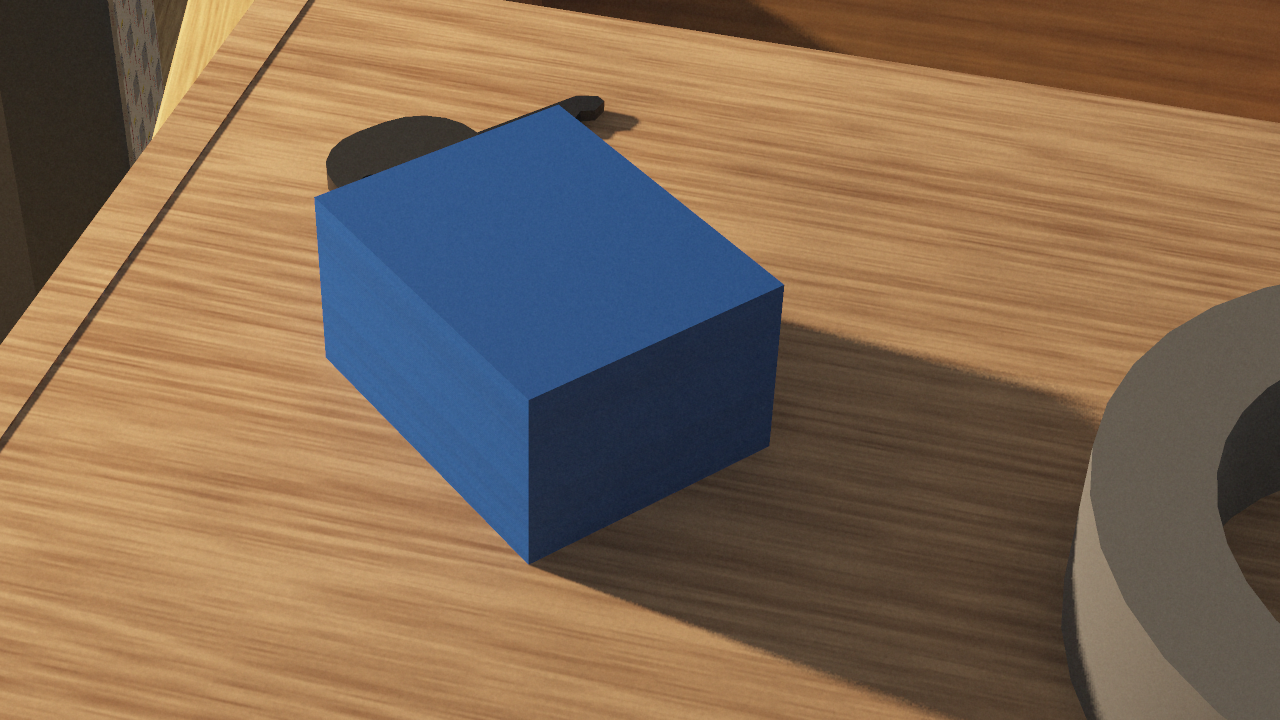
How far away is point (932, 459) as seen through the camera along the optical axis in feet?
1.072

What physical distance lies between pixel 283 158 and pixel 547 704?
12.8cm

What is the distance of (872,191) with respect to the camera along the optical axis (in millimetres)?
377

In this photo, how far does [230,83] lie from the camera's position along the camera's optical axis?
15.55 inches

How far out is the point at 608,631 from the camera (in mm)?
299

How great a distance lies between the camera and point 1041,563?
0.311 metres

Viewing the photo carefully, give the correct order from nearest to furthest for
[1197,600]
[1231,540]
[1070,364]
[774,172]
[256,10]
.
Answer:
[1197,600], [1231,540], [1070,364], [774,172], [256,10]

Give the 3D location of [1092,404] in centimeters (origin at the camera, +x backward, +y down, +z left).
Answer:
(-33.7, 0.7, -6.7)

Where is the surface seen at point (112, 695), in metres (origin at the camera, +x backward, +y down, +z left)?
(-0.288, 0.042, 0.067)

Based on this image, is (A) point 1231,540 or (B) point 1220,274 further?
(B) point 1220,274

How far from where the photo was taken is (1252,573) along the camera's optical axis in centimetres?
31.1

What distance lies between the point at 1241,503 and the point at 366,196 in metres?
0.130

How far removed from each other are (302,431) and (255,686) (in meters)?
0.049

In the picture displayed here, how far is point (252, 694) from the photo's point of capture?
0.946 ft

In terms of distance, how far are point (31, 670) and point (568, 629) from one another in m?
0.069

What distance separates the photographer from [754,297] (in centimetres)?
30.7

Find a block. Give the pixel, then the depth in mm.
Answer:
(548, 327), 300 mm

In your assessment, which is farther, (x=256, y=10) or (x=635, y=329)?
(x=256, y=10)
